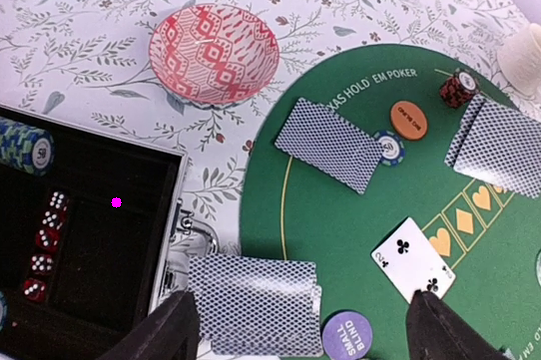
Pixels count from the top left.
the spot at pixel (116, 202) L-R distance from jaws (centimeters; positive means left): 15
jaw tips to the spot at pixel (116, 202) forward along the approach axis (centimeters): 13
